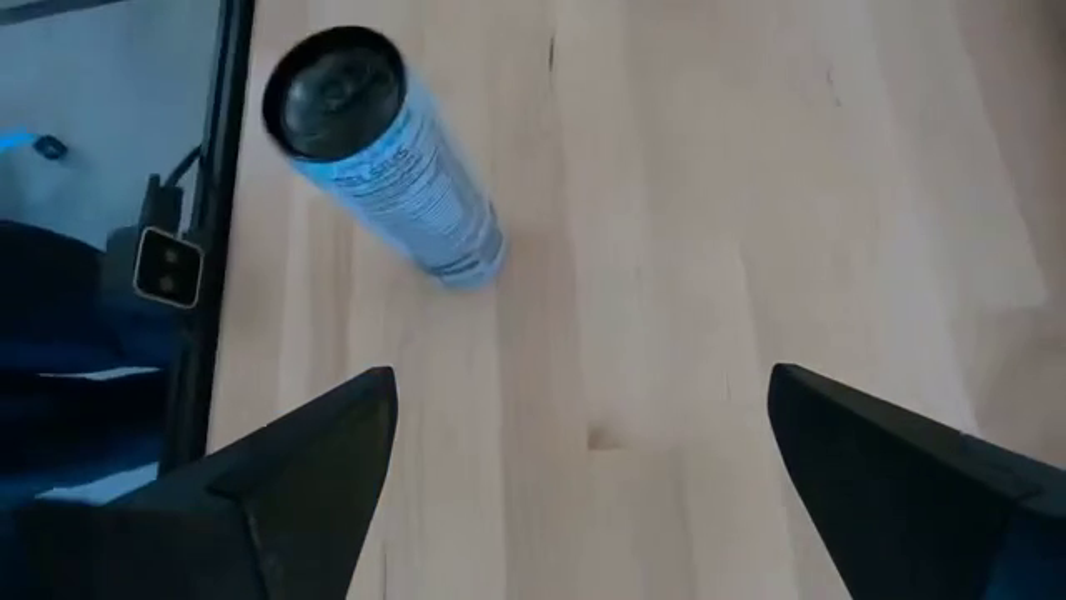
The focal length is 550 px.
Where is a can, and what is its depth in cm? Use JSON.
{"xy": [387, 159], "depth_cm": 18.5}
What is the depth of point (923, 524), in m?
0.071
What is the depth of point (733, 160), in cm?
31.4
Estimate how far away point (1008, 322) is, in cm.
26.7
